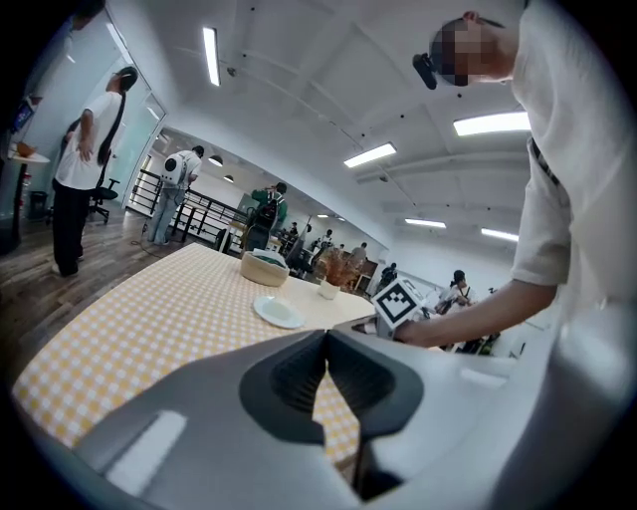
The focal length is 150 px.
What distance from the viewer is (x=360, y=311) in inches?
31.72

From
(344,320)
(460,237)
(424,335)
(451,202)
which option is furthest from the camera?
(460,237)

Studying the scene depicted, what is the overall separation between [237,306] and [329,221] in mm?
5698

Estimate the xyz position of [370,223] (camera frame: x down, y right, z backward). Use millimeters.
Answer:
(-1100, 1717, -5030)

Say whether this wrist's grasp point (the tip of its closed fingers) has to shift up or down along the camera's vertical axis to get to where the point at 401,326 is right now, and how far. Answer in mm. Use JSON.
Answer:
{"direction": "down", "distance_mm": 75}

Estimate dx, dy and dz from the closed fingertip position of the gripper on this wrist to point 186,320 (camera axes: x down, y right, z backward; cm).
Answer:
(6.5, -25.3, -9.7)

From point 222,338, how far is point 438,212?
508.0 cm

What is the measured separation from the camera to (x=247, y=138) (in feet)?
8.836

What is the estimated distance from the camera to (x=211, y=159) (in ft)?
11.171

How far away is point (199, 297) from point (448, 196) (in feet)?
14.768

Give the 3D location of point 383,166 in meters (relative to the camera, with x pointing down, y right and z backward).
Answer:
(-2.171, 1.528, -3.229)

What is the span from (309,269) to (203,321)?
3.109 meters

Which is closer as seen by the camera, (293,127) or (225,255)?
(225,255)

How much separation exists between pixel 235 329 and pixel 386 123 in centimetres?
346.7

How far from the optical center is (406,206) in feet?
13.879

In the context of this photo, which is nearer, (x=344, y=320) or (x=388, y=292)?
(x=388, y=292)

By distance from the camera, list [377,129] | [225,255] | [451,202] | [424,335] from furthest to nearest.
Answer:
[451,202]
[377,129]
[225,255]
[424,335]

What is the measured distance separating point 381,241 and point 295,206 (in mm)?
3524

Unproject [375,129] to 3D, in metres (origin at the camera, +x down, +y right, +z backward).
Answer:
(-2.479, 1.073, -2.371)

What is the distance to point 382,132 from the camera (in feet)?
7.730

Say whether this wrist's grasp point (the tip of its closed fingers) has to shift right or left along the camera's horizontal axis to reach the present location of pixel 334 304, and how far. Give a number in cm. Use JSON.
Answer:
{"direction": "right", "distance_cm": 6.0}

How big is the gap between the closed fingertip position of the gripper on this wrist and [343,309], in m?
0.646

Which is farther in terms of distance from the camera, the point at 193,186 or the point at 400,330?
the point at 193,186

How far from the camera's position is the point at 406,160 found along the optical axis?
2.702 metres

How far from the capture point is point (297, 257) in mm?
3541

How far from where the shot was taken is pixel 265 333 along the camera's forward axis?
0.976 feet

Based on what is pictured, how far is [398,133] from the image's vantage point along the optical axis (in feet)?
7.224
